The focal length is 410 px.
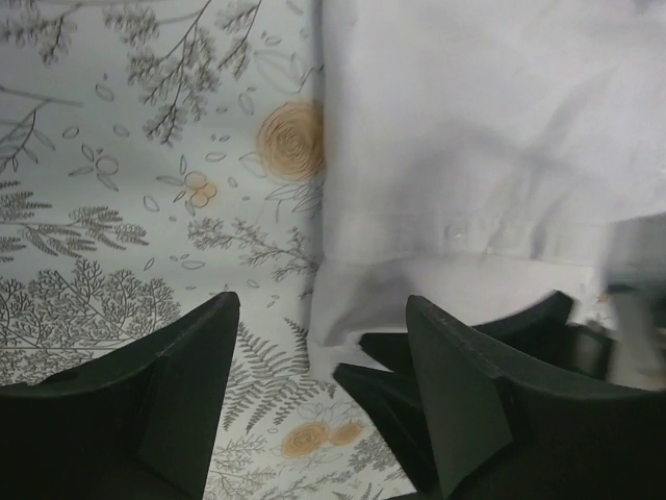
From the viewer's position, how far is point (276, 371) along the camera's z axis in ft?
0.895

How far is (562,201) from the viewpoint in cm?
26.5

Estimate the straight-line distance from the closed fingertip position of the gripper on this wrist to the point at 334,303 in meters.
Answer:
0.090

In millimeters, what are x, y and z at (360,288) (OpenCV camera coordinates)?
(20, 19, 234)

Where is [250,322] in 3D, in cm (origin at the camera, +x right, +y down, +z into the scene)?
(-4.4, 4.1, 24.3)

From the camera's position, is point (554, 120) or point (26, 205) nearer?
point (26, 205)

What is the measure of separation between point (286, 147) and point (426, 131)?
0.076 metres

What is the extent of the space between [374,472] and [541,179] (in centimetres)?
31.2

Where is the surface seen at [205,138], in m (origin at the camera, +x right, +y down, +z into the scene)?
(-0.053, -0.052, 0.182)

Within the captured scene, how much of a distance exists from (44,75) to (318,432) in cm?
29.3

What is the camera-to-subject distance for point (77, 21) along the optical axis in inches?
5.68

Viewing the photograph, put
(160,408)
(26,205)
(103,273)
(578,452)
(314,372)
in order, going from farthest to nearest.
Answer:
(314,372)
(103,273)
(26,205)
(160,408)
(578,452)

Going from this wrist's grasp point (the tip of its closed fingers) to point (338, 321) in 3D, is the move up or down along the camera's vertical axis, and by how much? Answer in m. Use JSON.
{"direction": "down", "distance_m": 0.022}

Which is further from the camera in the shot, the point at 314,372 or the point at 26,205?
the point at 314,372

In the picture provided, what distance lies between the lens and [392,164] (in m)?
0.214

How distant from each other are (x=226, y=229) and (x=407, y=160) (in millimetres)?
102

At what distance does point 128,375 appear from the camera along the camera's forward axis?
7.4 centimetres

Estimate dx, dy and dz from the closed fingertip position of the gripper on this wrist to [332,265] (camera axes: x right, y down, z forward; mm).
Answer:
(6, -12, 76)

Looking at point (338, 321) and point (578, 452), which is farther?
point (338, 321)

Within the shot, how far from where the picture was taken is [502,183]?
244 mm

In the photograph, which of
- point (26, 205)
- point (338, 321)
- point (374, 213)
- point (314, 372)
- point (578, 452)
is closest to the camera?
point (578, 452)

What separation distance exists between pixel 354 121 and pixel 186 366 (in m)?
0.145

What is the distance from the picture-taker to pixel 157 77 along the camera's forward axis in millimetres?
163

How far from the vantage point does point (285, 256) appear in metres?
0.231

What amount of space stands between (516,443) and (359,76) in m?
0.175

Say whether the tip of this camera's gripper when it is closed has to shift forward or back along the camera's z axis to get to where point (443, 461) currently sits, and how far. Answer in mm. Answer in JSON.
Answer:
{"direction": "back", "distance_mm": 44}

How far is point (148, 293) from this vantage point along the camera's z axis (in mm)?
207
